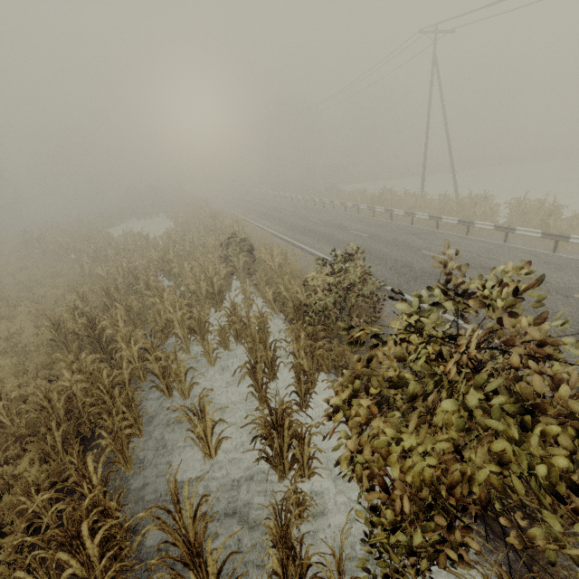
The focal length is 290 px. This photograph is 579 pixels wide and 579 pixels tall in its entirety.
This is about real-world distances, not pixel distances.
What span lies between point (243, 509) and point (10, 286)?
19.7 metres

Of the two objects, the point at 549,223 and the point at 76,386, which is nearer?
the point at 76,386

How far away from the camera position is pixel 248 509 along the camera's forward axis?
4.99 metres

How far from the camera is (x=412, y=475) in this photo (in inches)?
112

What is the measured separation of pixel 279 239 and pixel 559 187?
28.6 meters

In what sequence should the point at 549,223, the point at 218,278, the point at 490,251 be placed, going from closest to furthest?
1. the point at 218,278
2. the point at 490,251
3. the point at 549,223

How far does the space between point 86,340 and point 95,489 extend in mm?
6945

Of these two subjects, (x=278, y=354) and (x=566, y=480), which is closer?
(x=566, y=480)

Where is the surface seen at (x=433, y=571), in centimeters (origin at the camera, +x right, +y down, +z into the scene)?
(202, 394, 405)

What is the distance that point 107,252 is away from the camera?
18.2m

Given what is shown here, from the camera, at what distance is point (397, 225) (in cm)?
1881

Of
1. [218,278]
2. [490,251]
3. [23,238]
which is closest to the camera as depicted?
[218,278]

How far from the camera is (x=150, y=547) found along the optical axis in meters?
4.59

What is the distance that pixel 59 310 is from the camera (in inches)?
481

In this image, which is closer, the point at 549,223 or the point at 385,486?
the point at 385,486
